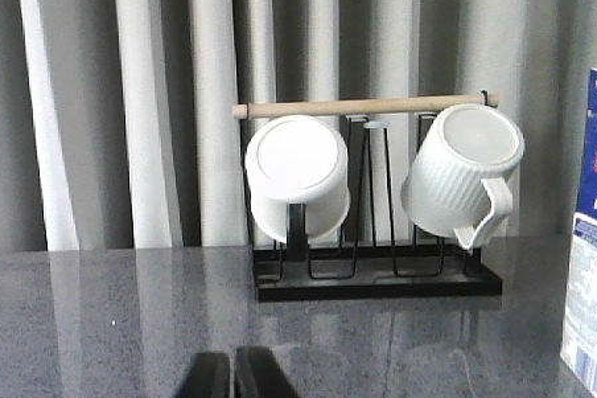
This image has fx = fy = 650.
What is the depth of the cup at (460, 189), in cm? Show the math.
True size ≈ 11.7 cm
Opposite edges: (439, 235), (498, 111)
Size in the image = √((498 - 439)² + (235 - 111)²) = 137 px
Depth = focal length · true size / size in the image = 650 · 11.7 / 137 = 55.5 cm
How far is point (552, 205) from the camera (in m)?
0.800
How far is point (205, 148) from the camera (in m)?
0.754
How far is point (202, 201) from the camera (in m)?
0.776
